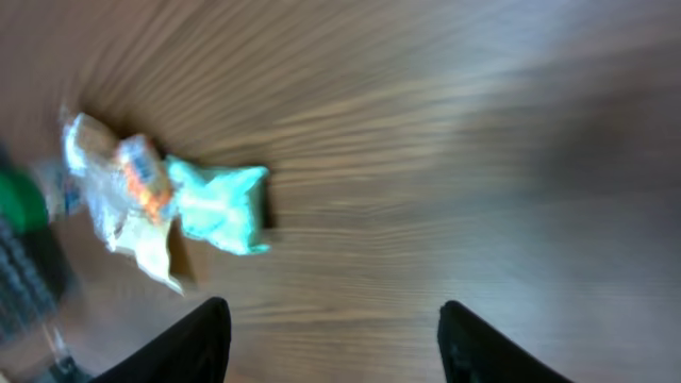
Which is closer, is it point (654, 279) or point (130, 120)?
point (654, 279)

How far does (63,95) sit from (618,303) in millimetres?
559

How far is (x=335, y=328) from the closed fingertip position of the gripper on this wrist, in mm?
231

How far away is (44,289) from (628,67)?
0.780m

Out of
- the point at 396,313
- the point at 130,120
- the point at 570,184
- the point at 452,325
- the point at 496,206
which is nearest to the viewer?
the point at 452,325

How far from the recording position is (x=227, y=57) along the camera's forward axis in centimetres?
26.0

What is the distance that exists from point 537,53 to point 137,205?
1.253ft

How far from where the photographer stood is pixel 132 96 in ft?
1.116

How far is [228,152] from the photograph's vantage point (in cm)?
29.7

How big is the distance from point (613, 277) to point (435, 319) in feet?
0.367

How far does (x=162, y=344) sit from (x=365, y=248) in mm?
200

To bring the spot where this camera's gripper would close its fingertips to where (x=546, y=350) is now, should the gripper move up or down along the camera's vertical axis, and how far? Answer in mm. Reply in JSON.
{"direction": "down", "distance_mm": 66}

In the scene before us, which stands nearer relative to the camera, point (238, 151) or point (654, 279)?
point (654, 279)

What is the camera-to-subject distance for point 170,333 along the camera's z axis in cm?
7.1

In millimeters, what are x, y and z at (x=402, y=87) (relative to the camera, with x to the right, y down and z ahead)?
(38, -60, 201)

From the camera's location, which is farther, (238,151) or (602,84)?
(238,151)

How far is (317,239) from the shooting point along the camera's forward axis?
0.921 ft

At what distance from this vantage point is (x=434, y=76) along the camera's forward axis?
0.190 m

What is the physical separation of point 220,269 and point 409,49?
11.56 inches

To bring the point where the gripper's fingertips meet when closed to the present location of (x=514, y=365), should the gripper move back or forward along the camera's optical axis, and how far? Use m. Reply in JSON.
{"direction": "back", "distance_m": 0.035}

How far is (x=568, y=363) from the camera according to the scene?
209 mm

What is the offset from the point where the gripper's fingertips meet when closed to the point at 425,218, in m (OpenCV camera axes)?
(0.057, -0.016, 0.129)

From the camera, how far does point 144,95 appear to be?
0.329 metres

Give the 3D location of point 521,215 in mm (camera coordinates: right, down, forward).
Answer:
(103, 14, 193)

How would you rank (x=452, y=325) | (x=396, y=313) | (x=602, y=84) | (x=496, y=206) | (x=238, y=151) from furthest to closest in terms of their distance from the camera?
(x=238, y=151) > (x=396, y=313) > (x=496, y=206) > (x=602, y=84) > (x=452, y=325)

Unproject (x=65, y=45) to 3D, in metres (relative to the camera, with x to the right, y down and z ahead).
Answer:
(-0.293, -0.156, 0.369)

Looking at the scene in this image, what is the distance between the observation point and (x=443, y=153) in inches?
7.98
